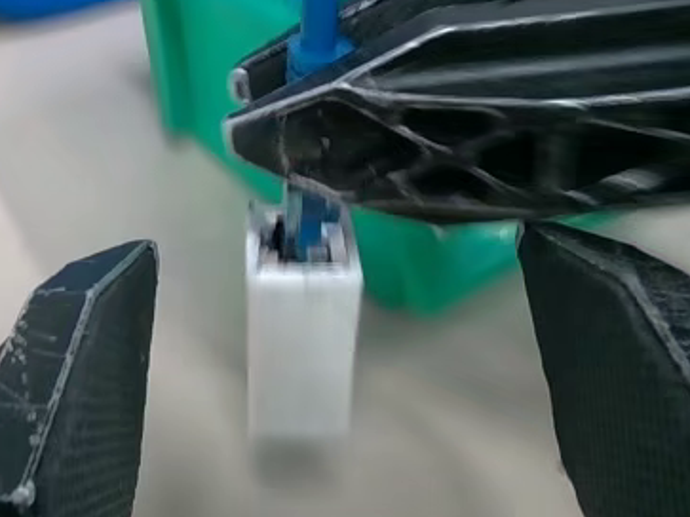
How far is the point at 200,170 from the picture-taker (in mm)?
262

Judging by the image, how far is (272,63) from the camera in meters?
0.100

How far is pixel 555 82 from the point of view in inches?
3.27

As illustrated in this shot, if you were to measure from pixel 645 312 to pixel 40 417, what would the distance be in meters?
0.056

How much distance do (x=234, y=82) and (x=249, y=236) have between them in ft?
0.086

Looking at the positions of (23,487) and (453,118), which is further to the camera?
(453,118)

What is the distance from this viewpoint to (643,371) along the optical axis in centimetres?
7.2

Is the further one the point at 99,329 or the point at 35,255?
the point at 35,255

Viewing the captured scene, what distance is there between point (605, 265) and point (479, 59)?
2.7 centimetres

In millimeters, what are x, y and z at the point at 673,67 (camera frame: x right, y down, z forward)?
(35, -20, 82)

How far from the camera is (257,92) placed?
0.328ft

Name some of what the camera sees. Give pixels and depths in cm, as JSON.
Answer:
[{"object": "white coupler", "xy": [301, 325], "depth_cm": 11.9}]

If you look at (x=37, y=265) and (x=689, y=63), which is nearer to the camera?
(x=689, y=63)

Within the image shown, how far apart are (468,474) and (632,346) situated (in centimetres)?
8.6

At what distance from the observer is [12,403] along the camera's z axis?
0.205ft

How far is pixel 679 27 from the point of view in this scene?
3.26 inches

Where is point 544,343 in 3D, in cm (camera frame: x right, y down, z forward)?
(2.6, 1.1, 10.1)

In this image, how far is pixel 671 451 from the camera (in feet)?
0.221
